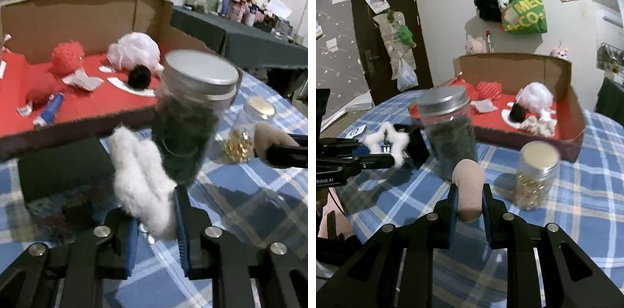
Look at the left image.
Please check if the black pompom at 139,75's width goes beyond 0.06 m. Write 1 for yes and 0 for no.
0
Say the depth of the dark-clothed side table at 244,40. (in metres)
0.908 m.
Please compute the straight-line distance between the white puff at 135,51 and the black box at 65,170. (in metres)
0.297 m.
